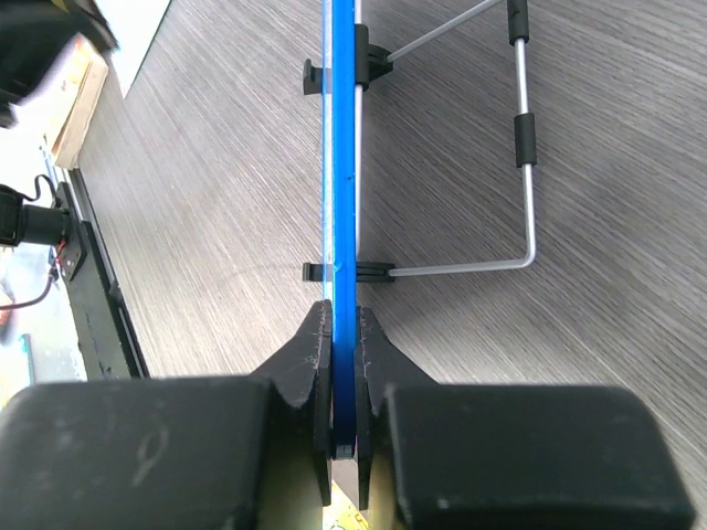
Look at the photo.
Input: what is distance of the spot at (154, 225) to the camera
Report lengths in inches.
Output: 21.1 inches.
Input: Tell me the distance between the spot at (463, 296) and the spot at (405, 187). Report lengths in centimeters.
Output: 8.6 centimeters.
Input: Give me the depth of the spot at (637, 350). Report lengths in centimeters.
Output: 20.4 centimeters.
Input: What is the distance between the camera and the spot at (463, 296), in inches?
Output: 10.4 inches.
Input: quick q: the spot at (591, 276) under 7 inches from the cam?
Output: No.
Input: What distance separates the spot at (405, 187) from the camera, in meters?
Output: 0.298 meters.
